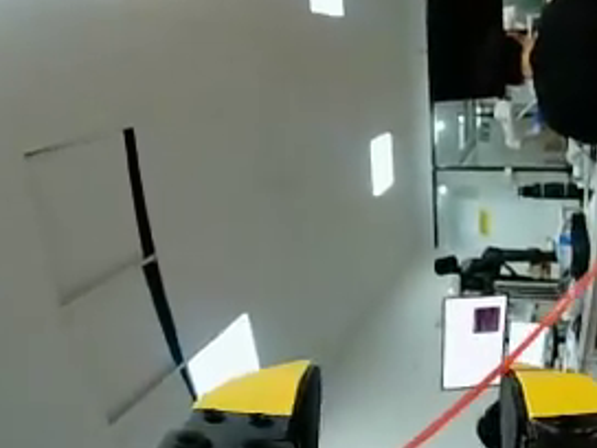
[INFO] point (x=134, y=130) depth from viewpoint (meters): 1.997
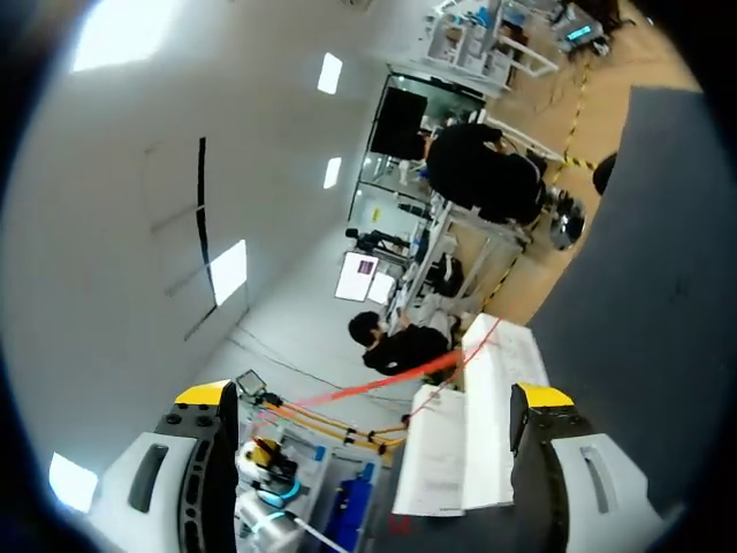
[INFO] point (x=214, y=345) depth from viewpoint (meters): 2.483
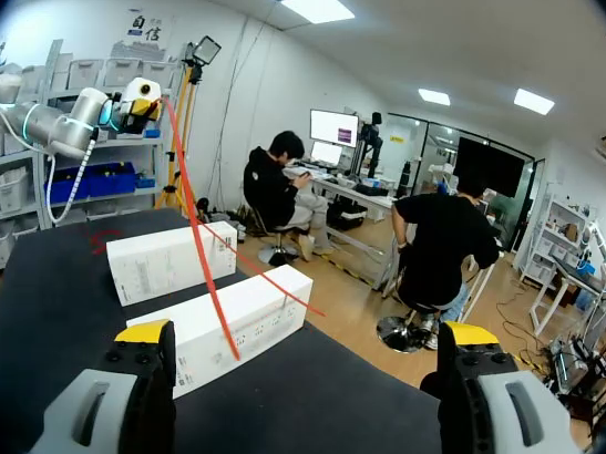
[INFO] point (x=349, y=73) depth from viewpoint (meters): 3.768
